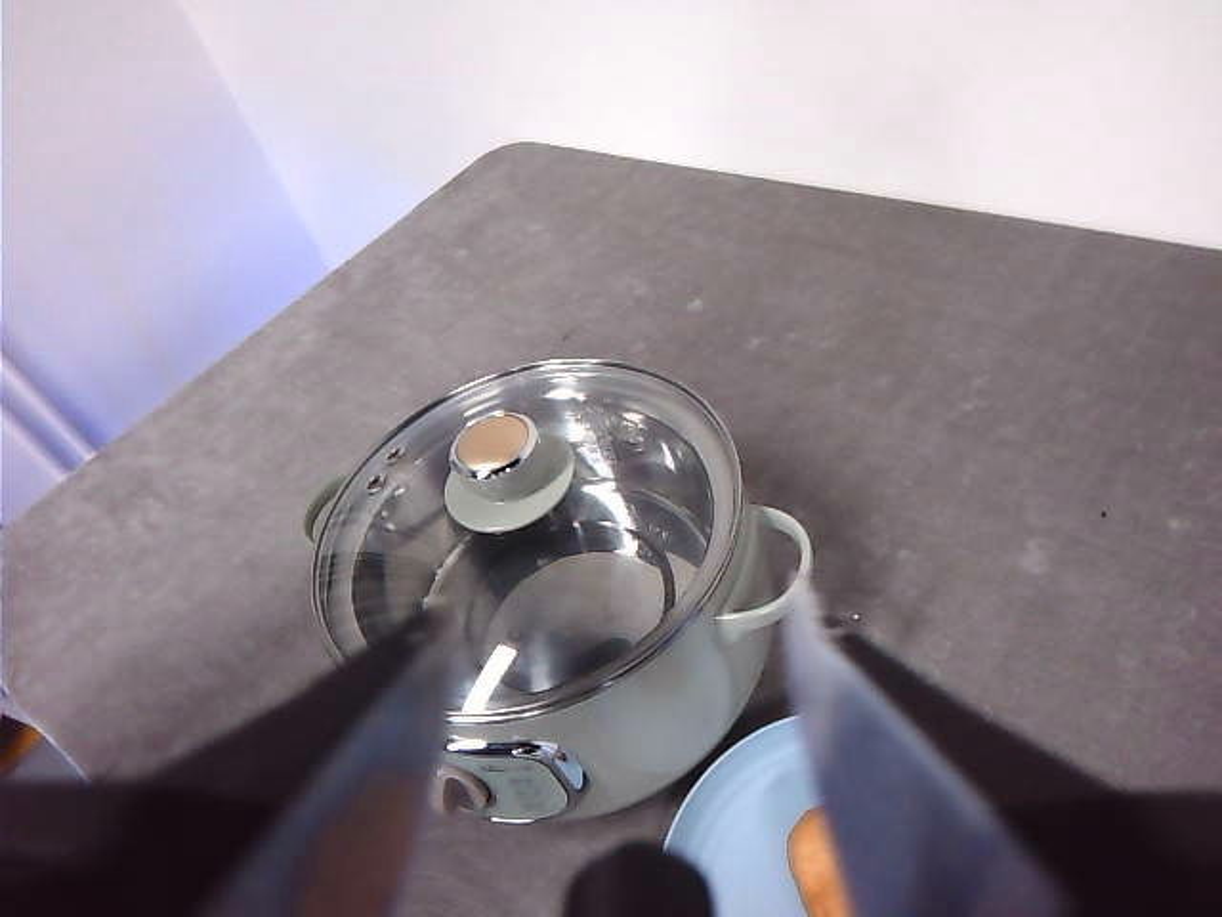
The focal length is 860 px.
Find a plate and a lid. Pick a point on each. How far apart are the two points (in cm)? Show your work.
Plate: pixel (736, 843), depth ≈ 45.0 cm
Lid: pixel (594, 516), depth ≈ 56.9 cm
Offset in the image plane ≈ 17.9 cm
Depth offset = 56.9 − 45.0 = 11.9 cm
Straight-line distance = √(offset in the image plane² + depth offset²) = √(17.9² + 11.9²) = 21.5 cm
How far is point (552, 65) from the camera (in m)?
0.98
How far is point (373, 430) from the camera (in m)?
0.76
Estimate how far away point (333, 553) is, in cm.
49.1
